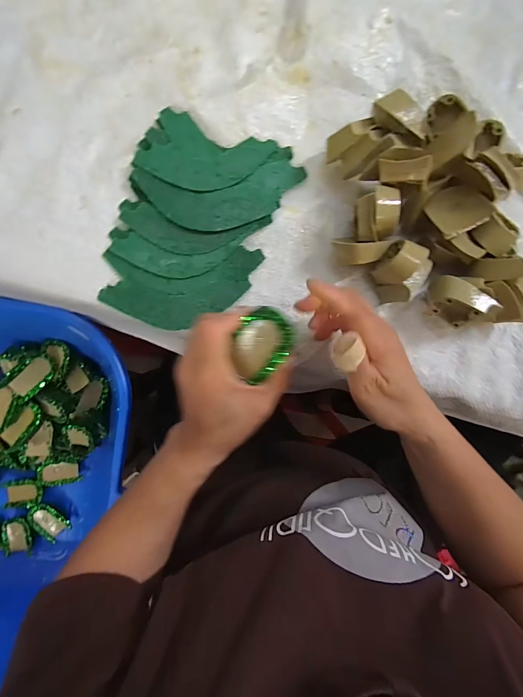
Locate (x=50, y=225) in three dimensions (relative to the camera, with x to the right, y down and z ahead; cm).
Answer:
(-20.0, -11.7, 31.4)

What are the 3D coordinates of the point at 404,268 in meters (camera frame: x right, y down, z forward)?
(0.126, -0.071, 0.295)

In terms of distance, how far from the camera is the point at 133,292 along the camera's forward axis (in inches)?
12.53

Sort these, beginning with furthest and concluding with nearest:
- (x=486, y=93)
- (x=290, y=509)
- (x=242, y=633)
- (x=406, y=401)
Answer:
(x=486, y=93), (x=290, y=509), (x=406, y=401), (x=242, y=633)

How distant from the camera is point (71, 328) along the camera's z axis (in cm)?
41.7

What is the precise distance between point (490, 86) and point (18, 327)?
2.156ft

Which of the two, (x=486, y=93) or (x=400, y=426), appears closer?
(x=400, y=426)

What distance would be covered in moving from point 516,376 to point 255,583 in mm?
320

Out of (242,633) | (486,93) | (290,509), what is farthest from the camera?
(486,93)

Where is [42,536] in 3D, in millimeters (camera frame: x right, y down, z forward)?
(-348, 298, 534)

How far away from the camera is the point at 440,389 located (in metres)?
0.341

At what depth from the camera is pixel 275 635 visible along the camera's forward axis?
18.3 centimetres

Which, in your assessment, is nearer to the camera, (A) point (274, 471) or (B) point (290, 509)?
(B) point (290, 509)

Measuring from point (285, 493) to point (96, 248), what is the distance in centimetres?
30.4

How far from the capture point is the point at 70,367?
1.594 feet

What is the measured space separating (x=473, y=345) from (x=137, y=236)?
0.352 meters

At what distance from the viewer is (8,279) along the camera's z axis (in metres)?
0.322

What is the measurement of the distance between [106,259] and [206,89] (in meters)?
0.198

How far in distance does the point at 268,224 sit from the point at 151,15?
0.254 m

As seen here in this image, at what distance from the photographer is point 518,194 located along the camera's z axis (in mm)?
355

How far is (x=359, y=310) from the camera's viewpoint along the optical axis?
0.235 meters

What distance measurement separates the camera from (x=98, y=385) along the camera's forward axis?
51.5 centimetres

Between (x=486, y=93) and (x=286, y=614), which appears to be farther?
(x=486, y=93)
